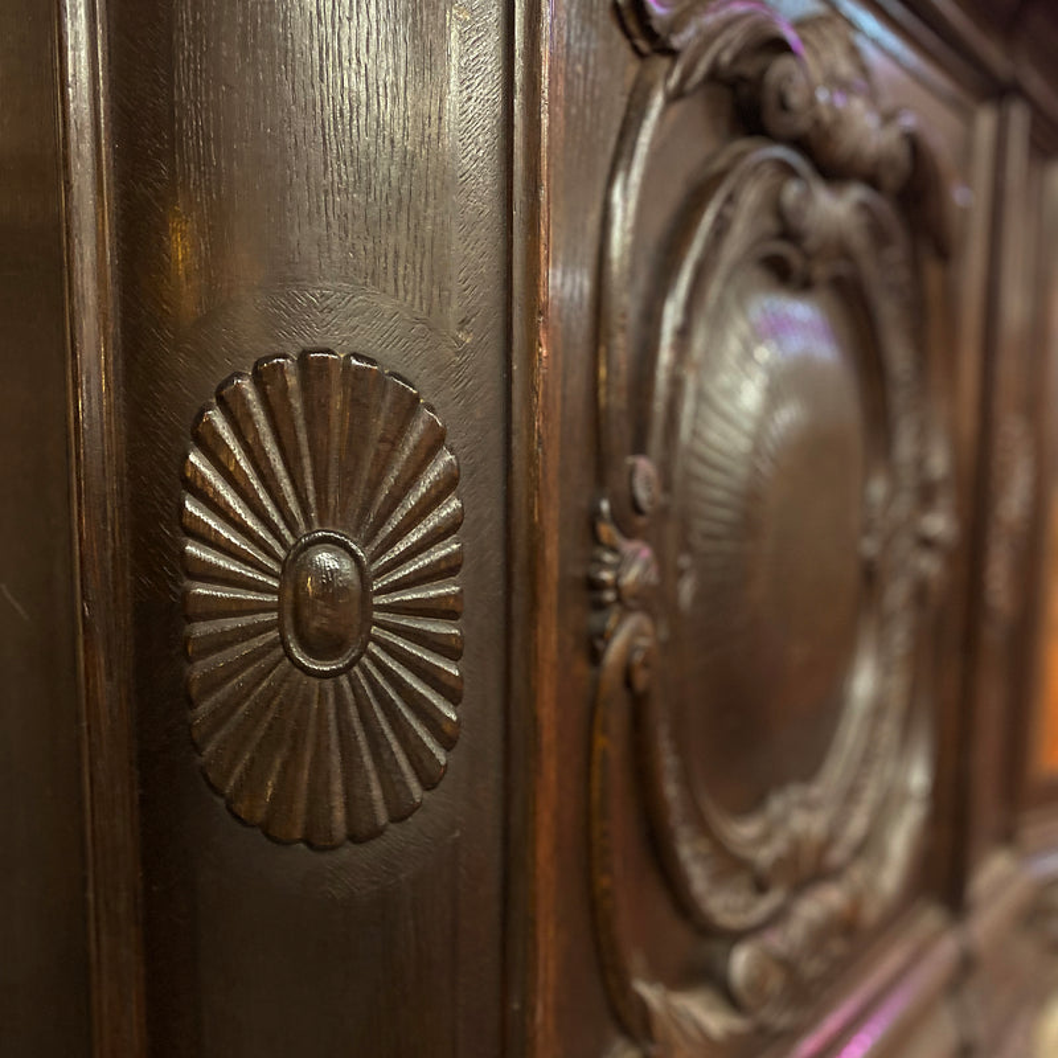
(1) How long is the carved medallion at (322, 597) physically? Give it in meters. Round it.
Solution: About 0.13 m.
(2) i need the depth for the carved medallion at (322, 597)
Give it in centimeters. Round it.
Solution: About 38 cm.
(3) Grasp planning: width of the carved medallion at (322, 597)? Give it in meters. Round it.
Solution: About 0.07 m.
